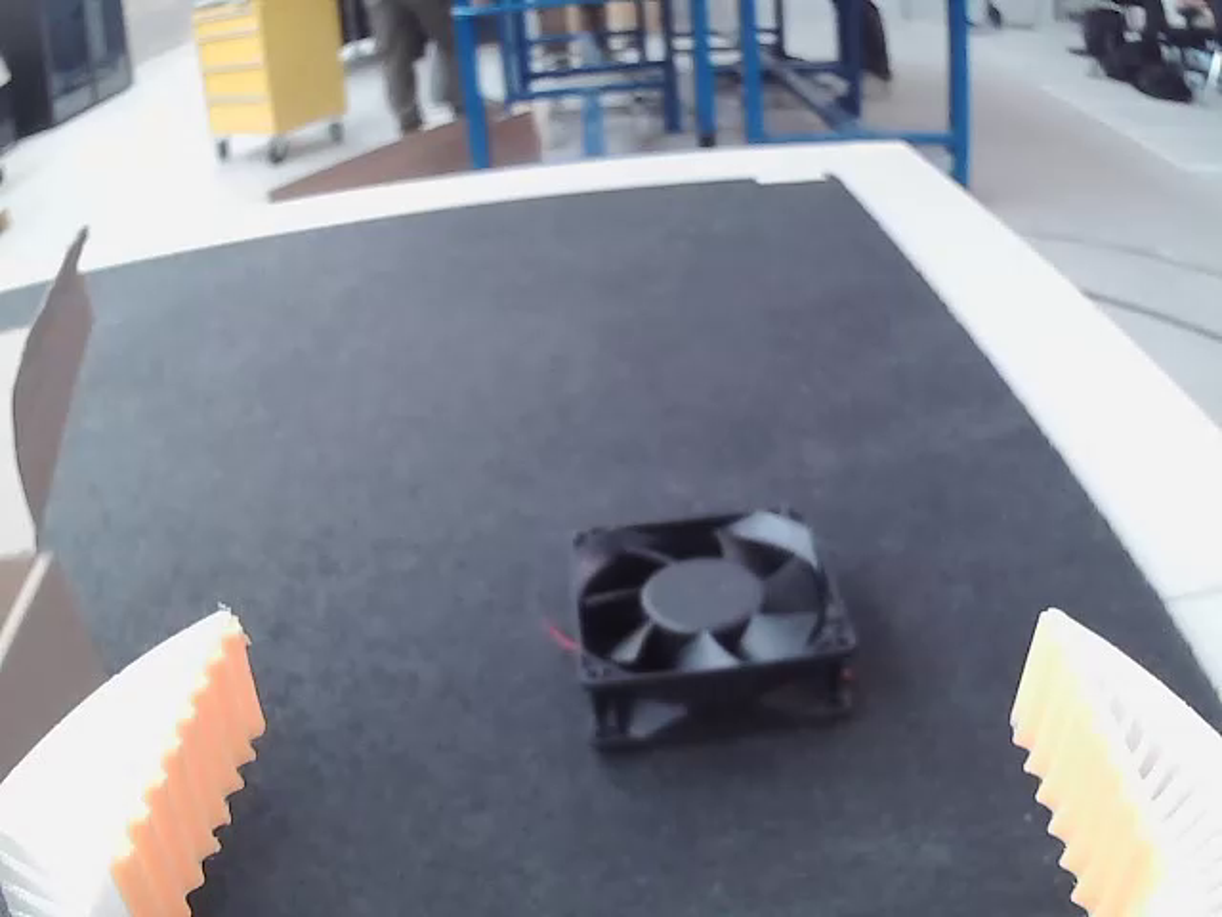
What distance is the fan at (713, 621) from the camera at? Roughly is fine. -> About 36 cm.
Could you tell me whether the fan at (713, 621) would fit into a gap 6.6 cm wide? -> No.
